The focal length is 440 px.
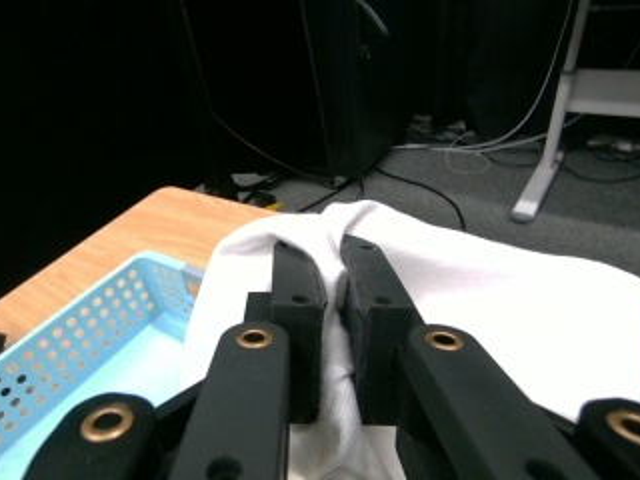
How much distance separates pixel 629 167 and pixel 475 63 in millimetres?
697

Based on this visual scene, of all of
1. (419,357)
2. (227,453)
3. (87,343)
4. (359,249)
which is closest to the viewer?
(227,453)

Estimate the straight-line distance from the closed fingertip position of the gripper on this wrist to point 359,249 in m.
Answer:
0.01

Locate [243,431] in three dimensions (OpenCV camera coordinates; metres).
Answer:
(-0.010, 0.024, 0.054)

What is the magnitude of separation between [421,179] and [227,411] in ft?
5.99

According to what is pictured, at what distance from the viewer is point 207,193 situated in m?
1.70

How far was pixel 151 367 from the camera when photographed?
422 mm

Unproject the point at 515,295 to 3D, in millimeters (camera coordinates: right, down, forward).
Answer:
(65, 18, 151)

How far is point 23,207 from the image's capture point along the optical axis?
107.7 cm

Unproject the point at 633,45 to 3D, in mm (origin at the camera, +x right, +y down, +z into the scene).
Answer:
(1038, -652, 1536)

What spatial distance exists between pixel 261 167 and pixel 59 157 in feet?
2.55

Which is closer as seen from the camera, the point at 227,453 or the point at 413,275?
the point at 227,453

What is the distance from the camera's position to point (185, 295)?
433mm

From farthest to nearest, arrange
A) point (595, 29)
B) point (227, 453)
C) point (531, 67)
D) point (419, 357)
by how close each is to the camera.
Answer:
point (531, 67) → point (595, 29) → point (419, 357) → point (227, 453)

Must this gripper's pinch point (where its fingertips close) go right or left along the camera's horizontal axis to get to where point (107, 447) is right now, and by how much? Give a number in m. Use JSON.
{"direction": "left", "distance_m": 0.025}

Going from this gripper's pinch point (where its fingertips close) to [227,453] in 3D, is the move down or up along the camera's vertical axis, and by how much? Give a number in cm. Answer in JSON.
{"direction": "down", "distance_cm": 1.9}

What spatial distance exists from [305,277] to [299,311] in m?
0.01

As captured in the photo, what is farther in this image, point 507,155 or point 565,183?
point 507,155

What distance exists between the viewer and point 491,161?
1.86 meters

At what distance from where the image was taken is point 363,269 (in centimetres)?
9.5

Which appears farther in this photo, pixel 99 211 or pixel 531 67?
pixel 531 67

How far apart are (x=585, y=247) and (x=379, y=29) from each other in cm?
94.5

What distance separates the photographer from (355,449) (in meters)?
0.09

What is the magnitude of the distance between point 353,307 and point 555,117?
5.820 ft

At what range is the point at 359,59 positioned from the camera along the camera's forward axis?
1.45 m

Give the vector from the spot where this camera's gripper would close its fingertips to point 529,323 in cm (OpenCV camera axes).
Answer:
(6.8, 2.0, 3.3)

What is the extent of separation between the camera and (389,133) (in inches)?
74.89
